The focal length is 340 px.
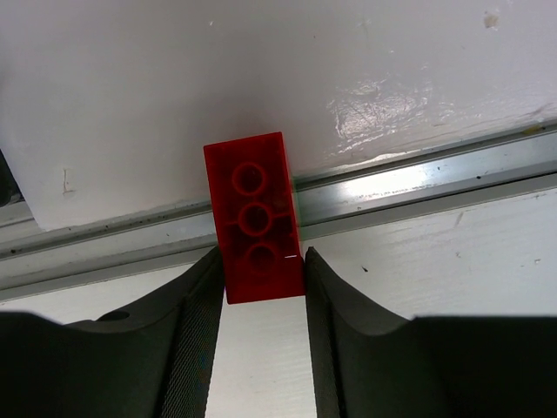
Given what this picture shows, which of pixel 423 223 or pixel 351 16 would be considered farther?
pixel 423 223

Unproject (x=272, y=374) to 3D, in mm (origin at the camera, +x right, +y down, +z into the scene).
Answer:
(-3, 93, 197)

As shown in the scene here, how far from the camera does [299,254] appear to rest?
13.3cm

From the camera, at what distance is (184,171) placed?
0.15 meters

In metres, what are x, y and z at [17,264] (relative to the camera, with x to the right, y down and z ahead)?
(-0.141, 0.027, 0.182)

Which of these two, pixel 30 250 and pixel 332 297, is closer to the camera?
pixel 332 297

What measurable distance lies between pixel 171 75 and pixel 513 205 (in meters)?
0.17

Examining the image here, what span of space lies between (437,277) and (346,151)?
8.1 centimetres

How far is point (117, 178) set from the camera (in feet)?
0.52

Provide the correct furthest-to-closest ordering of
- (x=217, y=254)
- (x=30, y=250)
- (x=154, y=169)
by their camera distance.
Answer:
(x=30, y=250) > (x=154, y=169) > (x=217, y=254)

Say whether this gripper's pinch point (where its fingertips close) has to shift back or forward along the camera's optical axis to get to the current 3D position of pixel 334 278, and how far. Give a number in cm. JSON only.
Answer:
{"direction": "back", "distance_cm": 4.3}

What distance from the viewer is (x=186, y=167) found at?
155 millimetres

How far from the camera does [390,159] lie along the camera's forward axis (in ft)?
0.50

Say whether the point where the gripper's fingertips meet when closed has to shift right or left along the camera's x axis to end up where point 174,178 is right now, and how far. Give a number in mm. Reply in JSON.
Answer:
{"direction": "left", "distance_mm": 42}

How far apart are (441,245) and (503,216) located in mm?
31

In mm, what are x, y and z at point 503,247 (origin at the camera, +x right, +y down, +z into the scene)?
(110, 16, 165)

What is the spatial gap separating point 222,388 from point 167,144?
0.14 meters

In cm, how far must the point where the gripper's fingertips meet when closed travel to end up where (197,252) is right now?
4.3

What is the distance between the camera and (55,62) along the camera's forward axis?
0.14 metres

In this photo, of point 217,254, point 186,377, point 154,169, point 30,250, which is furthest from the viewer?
point 30,250

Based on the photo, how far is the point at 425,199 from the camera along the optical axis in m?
0.16

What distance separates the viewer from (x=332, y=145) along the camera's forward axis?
0.15 m

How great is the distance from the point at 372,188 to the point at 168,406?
4.78 inches

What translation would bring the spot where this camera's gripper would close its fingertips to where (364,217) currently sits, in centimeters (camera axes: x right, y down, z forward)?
(4.7, -1.5, 1.5)

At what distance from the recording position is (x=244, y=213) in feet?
0.43

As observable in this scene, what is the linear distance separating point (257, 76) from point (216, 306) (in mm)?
93

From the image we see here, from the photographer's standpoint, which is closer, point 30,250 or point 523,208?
point 523,208
